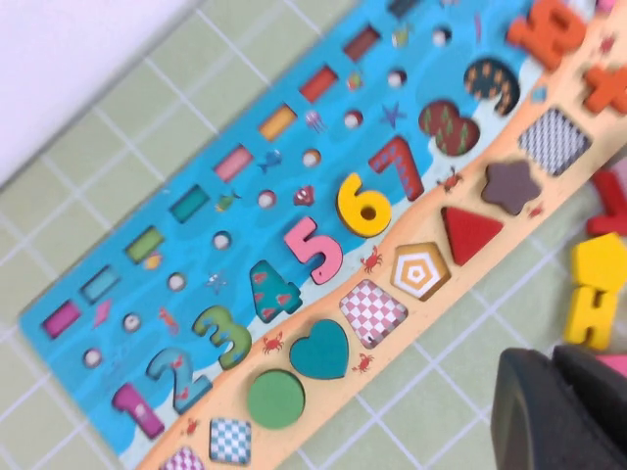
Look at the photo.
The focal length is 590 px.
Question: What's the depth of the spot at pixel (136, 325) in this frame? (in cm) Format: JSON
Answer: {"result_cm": 39.2}

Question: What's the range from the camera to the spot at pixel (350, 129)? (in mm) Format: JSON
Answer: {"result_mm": 399}

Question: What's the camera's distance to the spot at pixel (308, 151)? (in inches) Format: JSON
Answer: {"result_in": 15.8}

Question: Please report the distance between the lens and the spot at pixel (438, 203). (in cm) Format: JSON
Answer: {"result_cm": 38.0}

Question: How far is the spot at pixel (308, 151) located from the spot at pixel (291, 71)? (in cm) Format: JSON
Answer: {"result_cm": 5.8}

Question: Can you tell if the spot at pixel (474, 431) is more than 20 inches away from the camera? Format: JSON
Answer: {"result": false}

